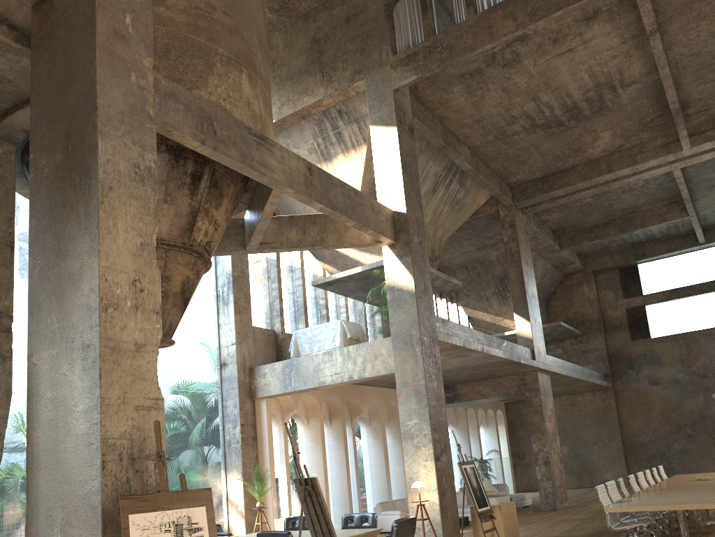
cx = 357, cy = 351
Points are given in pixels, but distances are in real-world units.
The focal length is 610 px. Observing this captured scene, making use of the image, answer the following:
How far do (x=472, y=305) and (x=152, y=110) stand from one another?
19.9 meters

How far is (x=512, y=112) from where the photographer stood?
14292 mm

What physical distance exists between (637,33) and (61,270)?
11721mm

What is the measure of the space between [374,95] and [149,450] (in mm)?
9521

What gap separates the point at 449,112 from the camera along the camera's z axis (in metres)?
14.0

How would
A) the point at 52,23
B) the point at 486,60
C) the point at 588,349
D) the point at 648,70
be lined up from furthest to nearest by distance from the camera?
the point at 588,349, the point at 648,70, the point at 486,60, the point at 52,23

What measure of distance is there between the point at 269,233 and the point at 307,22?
18.1 feet

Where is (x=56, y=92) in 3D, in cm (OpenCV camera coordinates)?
(-282, -242, 575)

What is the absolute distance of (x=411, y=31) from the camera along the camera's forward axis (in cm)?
1233

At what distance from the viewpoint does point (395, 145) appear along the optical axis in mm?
11869

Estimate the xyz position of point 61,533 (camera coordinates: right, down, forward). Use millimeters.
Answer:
(-2389, 1470, 4956)

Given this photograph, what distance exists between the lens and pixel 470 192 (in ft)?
57.2

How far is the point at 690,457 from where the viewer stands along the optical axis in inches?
913

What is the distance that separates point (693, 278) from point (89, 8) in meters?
53.1

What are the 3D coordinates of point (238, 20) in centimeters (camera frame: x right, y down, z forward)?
(-172, -477, 885)

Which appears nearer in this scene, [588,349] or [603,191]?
[603,191]

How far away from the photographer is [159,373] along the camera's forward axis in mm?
54455

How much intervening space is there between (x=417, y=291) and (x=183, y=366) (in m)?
49.0

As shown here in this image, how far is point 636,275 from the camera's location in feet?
81.9

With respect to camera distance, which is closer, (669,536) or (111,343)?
(111,343)

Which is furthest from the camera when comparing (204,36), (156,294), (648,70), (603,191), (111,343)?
(603,191)

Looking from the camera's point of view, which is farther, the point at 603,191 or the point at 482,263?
the point at 482,263

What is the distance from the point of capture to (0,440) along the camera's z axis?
7725mm
